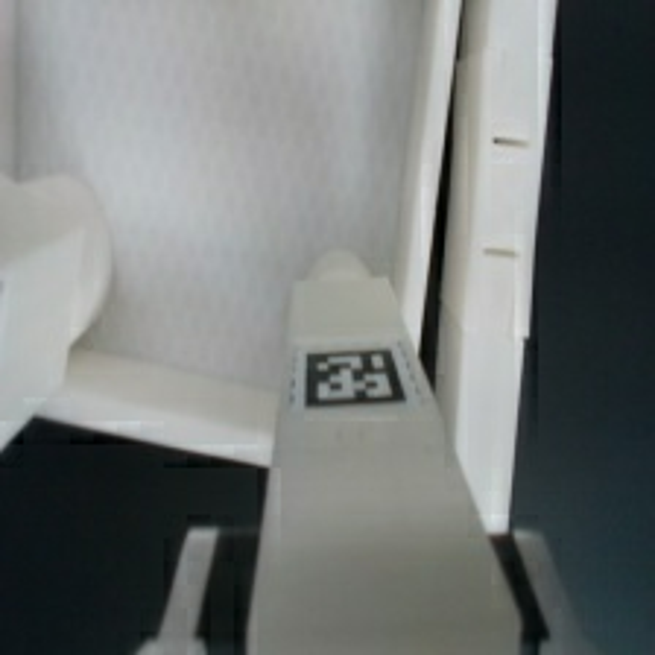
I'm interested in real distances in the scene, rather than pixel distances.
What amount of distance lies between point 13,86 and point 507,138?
17.5cm

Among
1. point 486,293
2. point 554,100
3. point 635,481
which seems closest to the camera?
point 486,293

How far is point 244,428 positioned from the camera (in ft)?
0.53

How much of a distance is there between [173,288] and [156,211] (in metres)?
0.02

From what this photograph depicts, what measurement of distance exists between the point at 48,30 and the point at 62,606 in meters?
0.13

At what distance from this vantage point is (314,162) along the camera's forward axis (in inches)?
6.90

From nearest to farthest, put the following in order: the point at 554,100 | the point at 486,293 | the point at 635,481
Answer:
the point at 486,293 < the point at 554,100 < the point at 635,481

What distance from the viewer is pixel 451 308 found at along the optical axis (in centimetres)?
16.8

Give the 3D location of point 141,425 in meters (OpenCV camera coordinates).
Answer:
(-0.065, 0.020, 0.158)

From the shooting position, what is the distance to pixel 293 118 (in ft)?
0.57

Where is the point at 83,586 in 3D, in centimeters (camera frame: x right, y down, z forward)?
(-10.5, 6.3, 19.6)

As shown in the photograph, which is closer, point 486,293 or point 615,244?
point 486,293

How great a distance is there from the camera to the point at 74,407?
15.7cm

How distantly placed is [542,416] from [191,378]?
0.14 m

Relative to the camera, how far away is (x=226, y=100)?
17.2 centimetres

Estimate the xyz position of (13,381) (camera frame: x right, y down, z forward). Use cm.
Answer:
(-8.7, 0.9, 12.6)

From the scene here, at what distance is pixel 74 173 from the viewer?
0.17 meters

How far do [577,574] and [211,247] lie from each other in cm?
17.3

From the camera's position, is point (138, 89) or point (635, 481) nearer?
point (138, 89)

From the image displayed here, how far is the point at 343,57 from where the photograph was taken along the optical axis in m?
0.17

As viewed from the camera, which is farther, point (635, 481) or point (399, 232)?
point (635, 481)

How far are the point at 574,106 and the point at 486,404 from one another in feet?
0.24

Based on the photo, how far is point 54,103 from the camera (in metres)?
0.17
